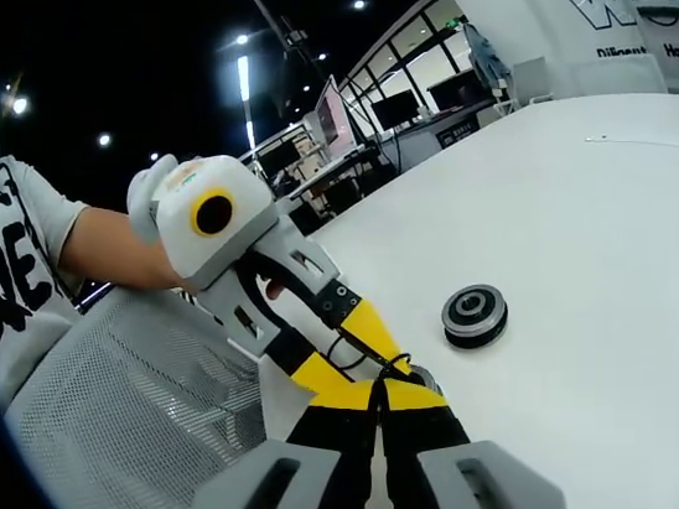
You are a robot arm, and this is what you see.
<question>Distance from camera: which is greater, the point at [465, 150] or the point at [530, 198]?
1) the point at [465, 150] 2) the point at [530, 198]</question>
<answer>1)</answer>
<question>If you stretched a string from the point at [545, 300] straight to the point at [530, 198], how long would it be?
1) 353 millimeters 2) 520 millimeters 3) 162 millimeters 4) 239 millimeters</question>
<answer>3)</answer>
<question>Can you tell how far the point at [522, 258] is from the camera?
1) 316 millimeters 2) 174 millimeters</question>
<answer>2)</answer>
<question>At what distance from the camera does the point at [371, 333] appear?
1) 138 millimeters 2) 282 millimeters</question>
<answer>1)</answer>
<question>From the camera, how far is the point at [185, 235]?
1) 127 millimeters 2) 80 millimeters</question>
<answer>1)</answer>
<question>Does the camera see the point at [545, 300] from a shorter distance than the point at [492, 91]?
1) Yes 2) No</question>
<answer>1)</answer>
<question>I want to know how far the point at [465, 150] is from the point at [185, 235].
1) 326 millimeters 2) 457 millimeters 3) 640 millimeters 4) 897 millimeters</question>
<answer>3)</answer>
